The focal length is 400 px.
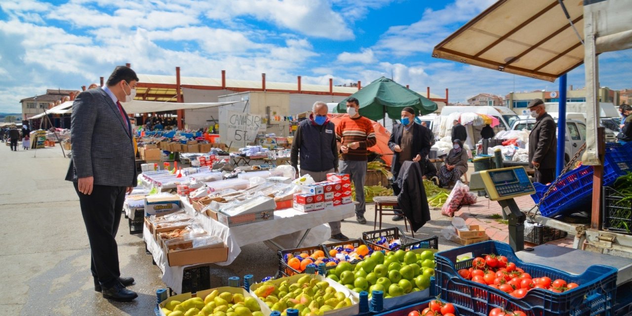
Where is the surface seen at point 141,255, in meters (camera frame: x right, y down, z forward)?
(-2.38, 1.33, 5.48)

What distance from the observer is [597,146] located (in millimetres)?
3539

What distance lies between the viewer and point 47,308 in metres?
3.91

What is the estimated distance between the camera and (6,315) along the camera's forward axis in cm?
375

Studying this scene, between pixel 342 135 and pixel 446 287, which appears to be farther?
pixel 342 135

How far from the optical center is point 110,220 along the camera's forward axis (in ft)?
12.7

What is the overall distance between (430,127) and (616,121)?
776 cm

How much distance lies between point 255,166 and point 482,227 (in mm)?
4636

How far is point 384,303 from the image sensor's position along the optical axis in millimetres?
2711

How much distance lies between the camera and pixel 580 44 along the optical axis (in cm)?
567

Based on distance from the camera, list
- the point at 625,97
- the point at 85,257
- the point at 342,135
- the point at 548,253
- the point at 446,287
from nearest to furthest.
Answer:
the point at 446,287 → the point at 548,253 → the point at 625,97 → the point at 85,257 → the point at 342,135

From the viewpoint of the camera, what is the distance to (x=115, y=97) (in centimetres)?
392

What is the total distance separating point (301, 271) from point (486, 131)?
16.1m

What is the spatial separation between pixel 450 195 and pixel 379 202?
2430 mm

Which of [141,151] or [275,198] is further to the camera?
[141,151]

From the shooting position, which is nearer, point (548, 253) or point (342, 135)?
point (548, 253)

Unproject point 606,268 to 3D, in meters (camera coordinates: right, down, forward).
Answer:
(1.76, 0.67, 2.43)

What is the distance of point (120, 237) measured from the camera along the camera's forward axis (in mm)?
6414

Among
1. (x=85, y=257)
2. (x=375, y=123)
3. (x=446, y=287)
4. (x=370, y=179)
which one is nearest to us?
(x=446, y=287)

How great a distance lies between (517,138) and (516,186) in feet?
38.3

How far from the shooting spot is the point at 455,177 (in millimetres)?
10414

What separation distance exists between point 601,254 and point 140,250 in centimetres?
544

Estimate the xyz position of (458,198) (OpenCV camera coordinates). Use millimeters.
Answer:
(2781, 783, 7805)
